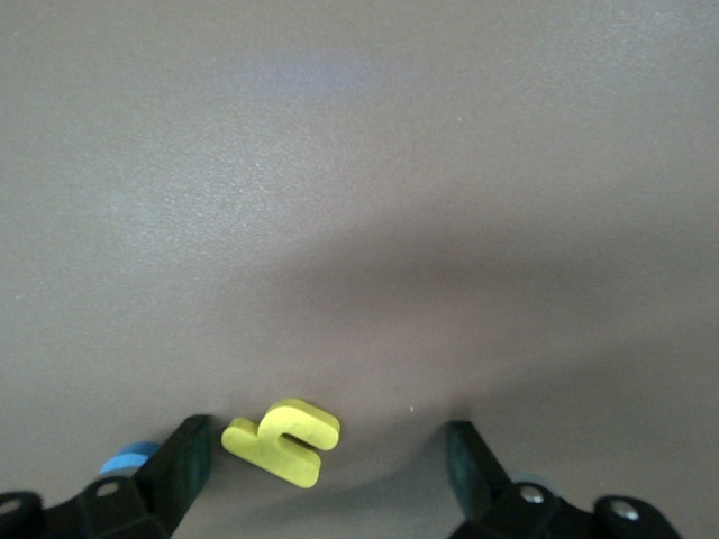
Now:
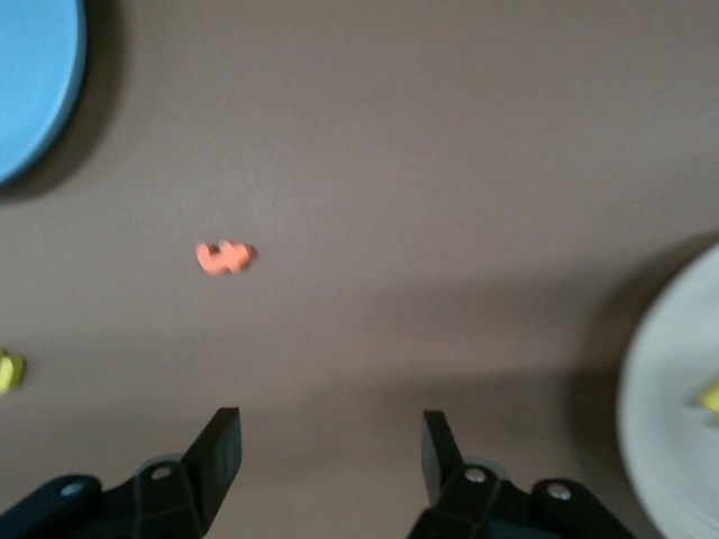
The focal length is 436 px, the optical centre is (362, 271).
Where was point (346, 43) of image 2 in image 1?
out of view
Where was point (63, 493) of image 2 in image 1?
on the gripper
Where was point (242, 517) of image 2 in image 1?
[259, 356]
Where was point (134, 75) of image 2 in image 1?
out of view
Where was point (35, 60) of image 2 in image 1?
out of view
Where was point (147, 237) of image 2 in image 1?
out of view
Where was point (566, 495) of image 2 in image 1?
on the gripper
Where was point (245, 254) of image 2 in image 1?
out of view
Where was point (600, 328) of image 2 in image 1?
out of view
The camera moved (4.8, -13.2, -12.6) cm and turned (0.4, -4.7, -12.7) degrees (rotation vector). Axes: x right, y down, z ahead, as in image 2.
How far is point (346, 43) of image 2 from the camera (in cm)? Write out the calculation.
In image 1: out of view, so can't triangulate
Depth: about 24.5 cm
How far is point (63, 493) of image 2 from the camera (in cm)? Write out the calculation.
In image 1: it moves with the camera, so can't triangulate
Depth: about 10.2 cm
